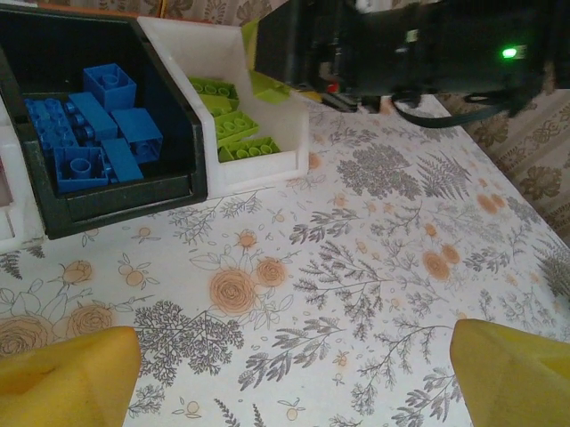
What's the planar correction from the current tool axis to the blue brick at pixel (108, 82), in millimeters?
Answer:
left by 168mm, then up by 43mm
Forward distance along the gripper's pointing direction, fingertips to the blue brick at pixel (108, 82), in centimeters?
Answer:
27cm
